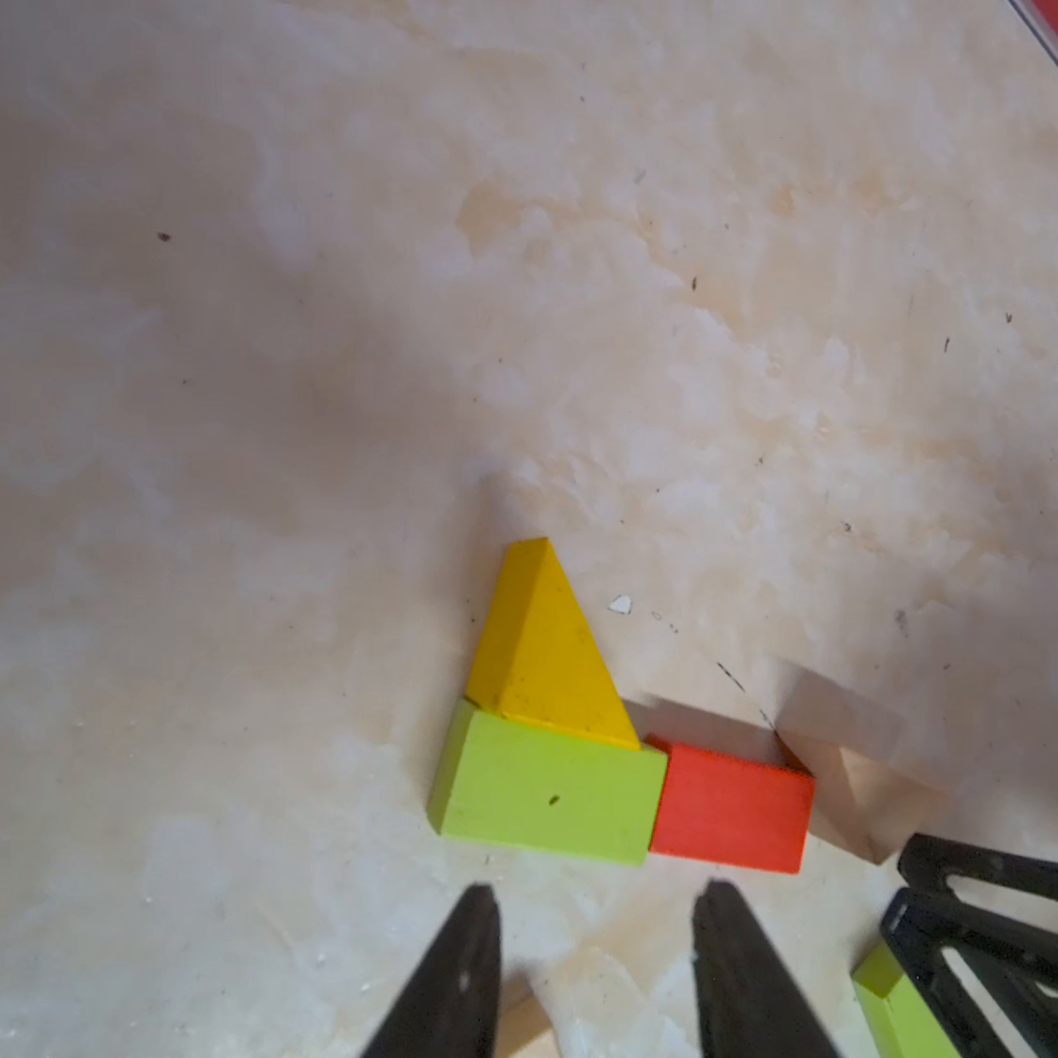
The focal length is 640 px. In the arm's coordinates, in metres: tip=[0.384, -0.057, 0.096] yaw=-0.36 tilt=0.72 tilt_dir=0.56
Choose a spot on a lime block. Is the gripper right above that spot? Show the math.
Lime block: pixel (549, 800)
Spot straight below the gripper: (461, 805)
Gap right in the image: about 0.023 m
Gap up in the image: about -0.002 m
Image right, in the arm's axes = (cos(yaw), sin(yaw)) = (cos(-0.36), sin(-0.36)) = (0.936, -0.352)
Image up, in the arm's axes = (-sin(yaw), cos(yaw)) = (0.352, 0.936)
Move = gap right * image right + gap up * image up = 0.023 * (0.936, -0.352) + (-0.002) * (0.352, 0.936) = (0.021, -0.010) m
Goal = tip + move = (0.384, -0.057) + (0.021, -0.010) = (0.405, -0.067) m
Length of the move = sqrt(0.021^2 + (-0.010)^2) = 0.023 m
Lined up (within 0.02 m)? 0.023 >= 0.02, so no
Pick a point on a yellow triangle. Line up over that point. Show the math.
Yellow triangle: pixel (549, 649)
Spot straight below the gripper: (461, 805)
Gap right in the image: about 0.016 m
Gap up in the image: about 0.035 m
Image right, in the arm's axes = (cos(yaw), sin(yaw)) = (cos(-0.36), sin(-0.36)) = (0.936, -0.352)
Image up, in the arm's axes = (-sin(yaw), cos(yaw)) = (0.352, 0.936)
Move = gap right * image right + gap up * image up = 0.016 * (0.936, -0.352) + 0.035 * (0.352, 0.936) = (0.027, 0.027) m
Goal = tip + move = (0.384, -0.057) + (0.027, 0.027) = (0.411, -0.030) m
Length of the move = sqrt(0.027^2 + 0.027^2) = 0.038 m
Lined up to begin with (within 0.02 m)? 0.038 >= 0.02, so no
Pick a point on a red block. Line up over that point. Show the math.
Red block: pixel (733, 810)
Spot straight below the gripper: (461, 805)
Gap right in the image: about 0.084 m
Gap up in the image: about -0.012 m
Image right, in the arm's axes = (cos(yaw), sin(yaw)) = (cos(-0.36), sin(-0.36)) = (0.936, -0.352)
Image up, in the arm's axes = (-sin(yaw), cos(yaw)) = (0.352, 0.936)
Move = gap right * image right + gap up * image up = 0.084 * (0.936, -0.352) + (-0.012) * (0.352, 0.936) = (0.074, -0.041) m
Goal = tip + move = (0.384, -0.057) + (0.074, -0.041) = (0.458, -0.098) m
Length of the move = sqrt(0.074^2 + (-0.041)^2) = 0.085 m
Lined up to begin with (within 0.02 m)? 0.085 >= 0.02, so no
